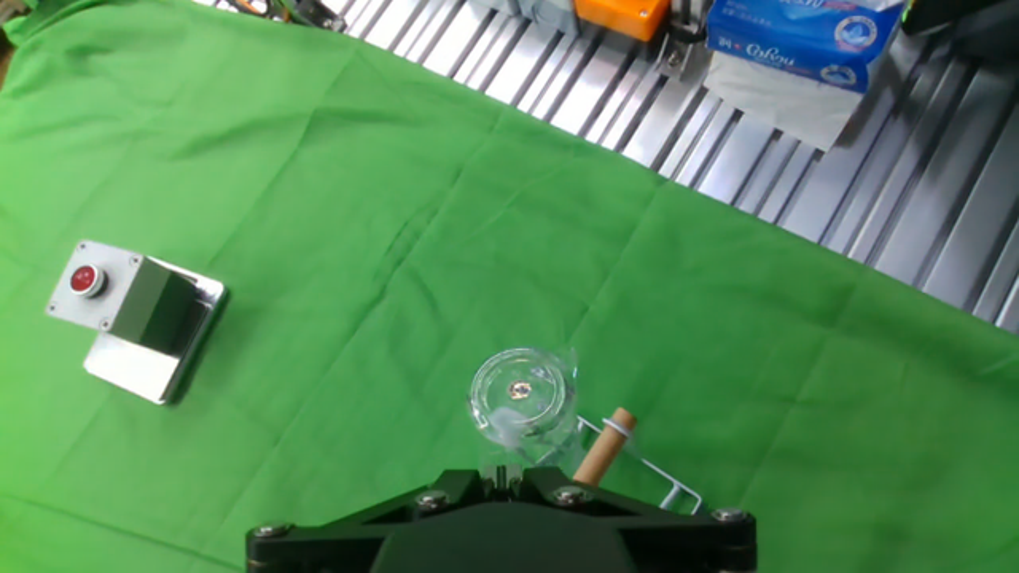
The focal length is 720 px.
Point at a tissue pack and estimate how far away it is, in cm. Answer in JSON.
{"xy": [819, 38], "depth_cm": 57.1}
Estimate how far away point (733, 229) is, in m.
0.62
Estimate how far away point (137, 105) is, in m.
0.81
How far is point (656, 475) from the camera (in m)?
0.57
